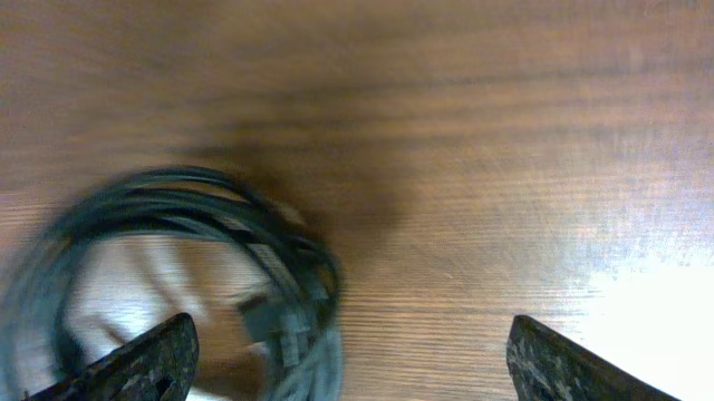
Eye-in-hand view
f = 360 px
distance left right from fingers to the blurred coil at (x=169, y=256)? Tell me briefly.

9 cm left.

